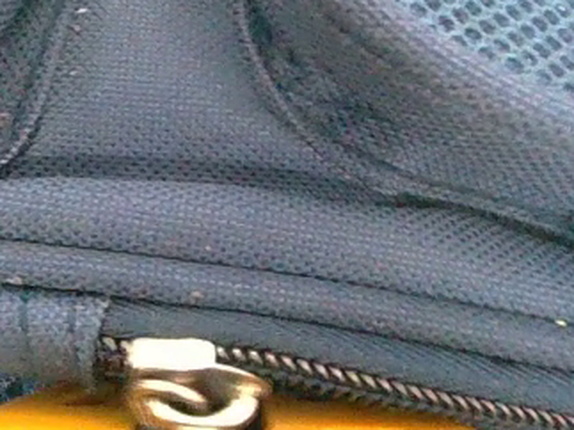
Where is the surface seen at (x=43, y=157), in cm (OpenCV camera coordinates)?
(-2.9, -0.7, 7.9)

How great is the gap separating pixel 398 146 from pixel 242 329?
1.02 inches

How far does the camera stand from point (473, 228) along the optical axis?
0.080 meters

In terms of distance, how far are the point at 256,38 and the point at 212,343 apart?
1.34 inches

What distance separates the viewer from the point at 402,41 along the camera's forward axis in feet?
0.227

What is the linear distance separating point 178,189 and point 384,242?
0.076ft

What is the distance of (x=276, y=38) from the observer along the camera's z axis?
0.077 m

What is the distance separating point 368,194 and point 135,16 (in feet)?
0.112

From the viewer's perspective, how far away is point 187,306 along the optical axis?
0.075 meters

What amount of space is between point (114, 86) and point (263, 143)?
19mm

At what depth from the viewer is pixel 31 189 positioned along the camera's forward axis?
0.076 metres

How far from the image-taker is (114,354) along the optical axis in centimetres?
7.4

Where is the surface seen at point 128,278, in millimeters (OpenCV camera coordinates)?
(-17, 7, 74)

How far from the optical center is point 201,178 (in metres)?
0.078

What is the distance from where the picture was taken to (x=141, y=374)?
7.2 centimetres

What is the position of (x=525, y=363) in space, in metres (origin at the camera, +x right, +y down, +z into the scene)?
(0.025, 0.016, 0.080)

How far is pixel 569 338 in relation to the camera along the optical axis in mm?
79
